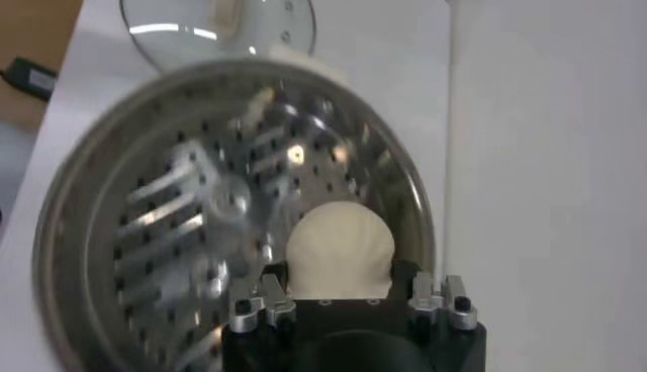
Prompt: Depth of the point at (432, 350) from the viewer?
Response: 133mm.

Prompt: Depth check: is the bun at (341, 248) in front of the holed tray at (193, 233) from the camera's point of view? (Y/N)
Response: Y.

Prompt: What's the camera depth reading for the point at (64, 272)?
Response: 229mm.

Prompt: Length of the straight line joining the point at (64, 272) and the bun at (341, 248)?
Response: 191mm.

